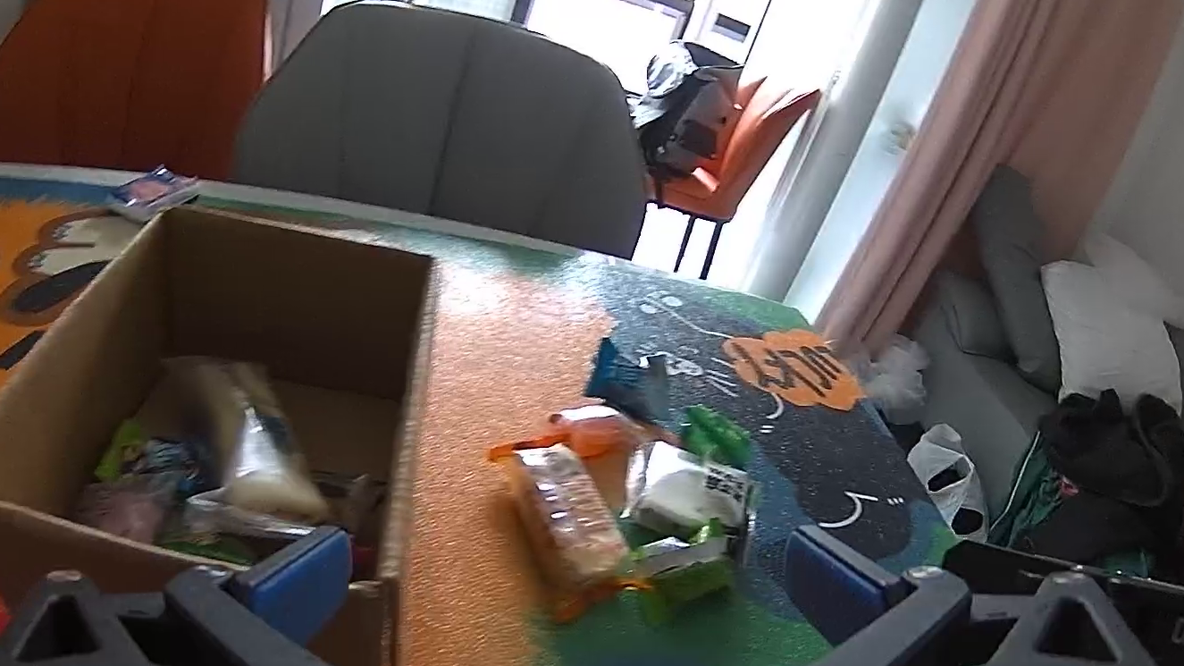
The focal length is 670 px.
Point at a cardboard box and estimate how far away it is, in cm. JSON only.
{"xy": [336, 315], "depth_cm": 32.9}
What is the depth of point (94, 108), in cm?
68.7
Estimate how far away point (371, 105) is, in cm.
67.6
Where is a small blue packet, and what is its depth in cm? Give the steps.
Position in the image: (624, 383)
Endpoints: (592, 368), (668, 393)
Size in pixels = √((668 - 592)² + (393 - 368)²) = 80 px
Actual size ≈ 5.5 cm
Depth = focal length × actual size / size in pixels = 670 × 5.5 / 80 = 46.1 cm
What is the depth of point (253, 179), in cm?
61.5
